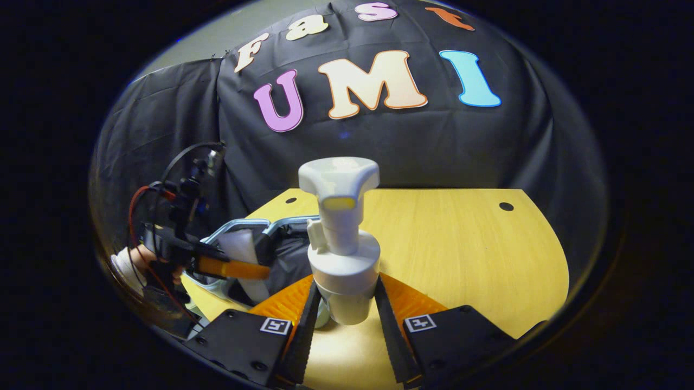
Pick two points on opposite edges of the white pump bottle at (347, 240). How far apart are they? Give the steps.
Real size ≈ 3.9 cm
Edges: (310, 243), (375, 239)
Size in pixels = √((375 − 310)² + (243 − 239)²) = 65 px
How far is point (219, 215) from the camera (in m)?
0.930
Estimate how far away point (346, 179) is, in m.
0.073
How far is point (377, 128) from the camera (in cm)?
58.0
